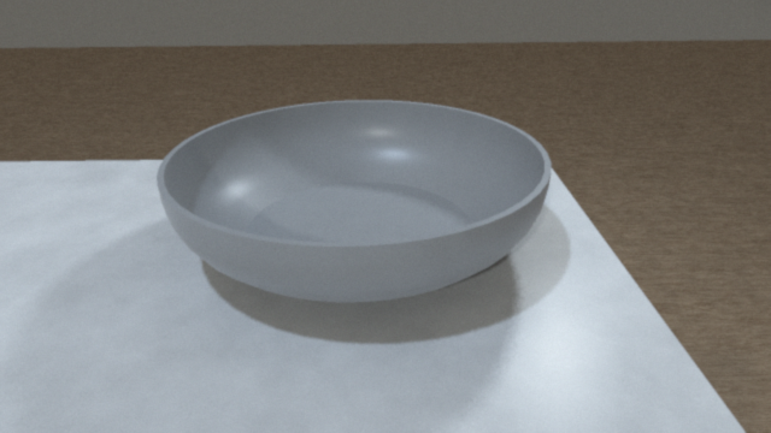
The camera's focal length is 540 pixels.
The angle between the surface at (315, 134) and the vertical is 22 degrees.
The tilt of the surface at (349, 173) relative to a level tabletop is 30 degrees.
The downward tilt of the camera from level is 28 degrees.
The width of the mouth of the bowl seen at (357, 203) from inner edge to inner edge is 24.1 cm.
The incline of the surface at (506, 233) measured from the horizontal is 83 degrees.
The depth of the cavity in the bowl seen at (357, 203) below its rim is 5.8 cm.
